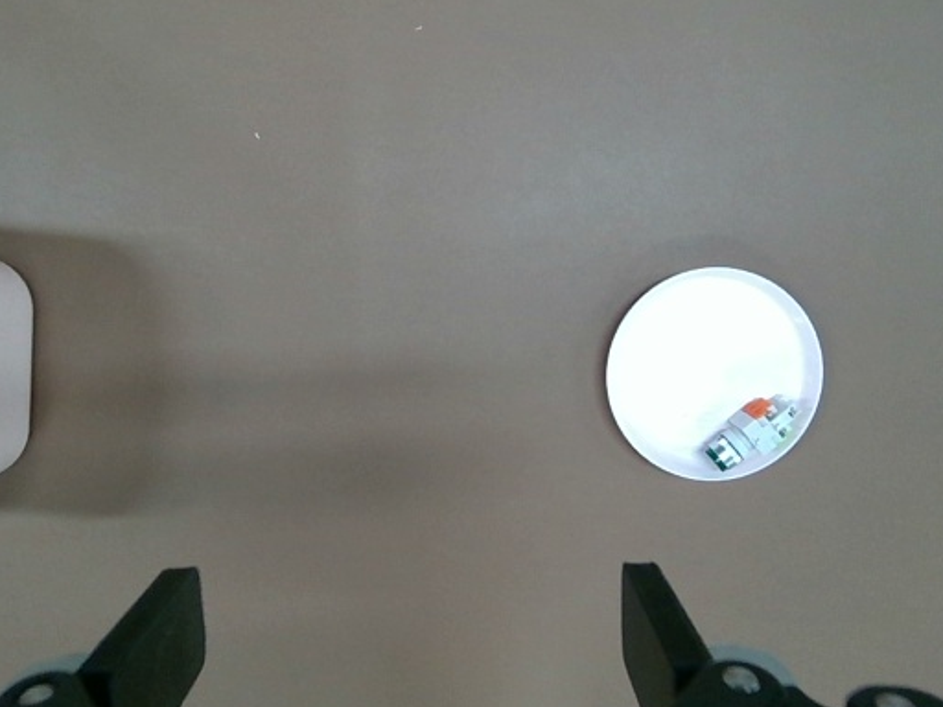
Question: the plate how wide
Measure in centimeters.
Answer: 18.5

Question: Camera-to-plate range (centimeters)?
Answer: 61.8

